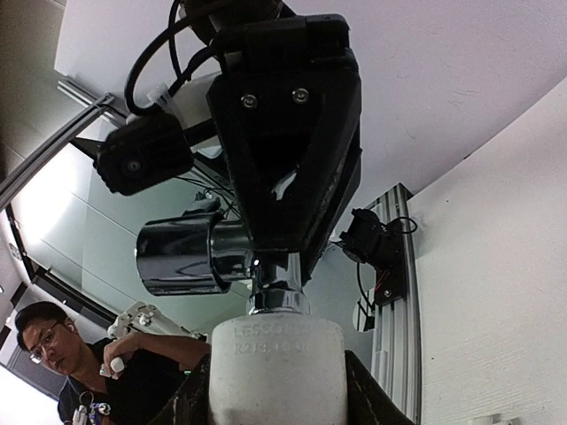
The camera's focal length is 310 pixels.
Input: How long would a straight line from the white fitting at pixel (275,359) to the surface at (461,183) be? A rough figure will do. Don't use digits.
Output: six hundred sixteen millimetres
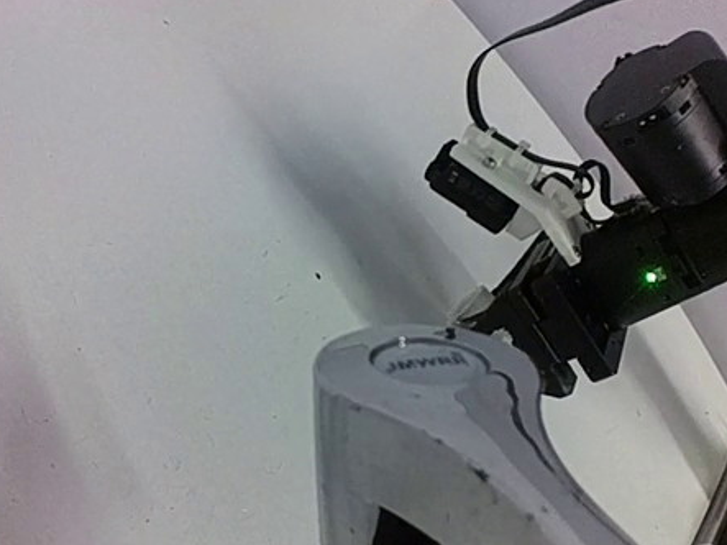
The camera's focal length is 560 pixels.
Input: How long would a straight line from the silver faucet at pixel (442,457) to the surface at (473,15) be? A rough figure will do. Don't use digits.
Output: eight hundred twenty-one millimetres
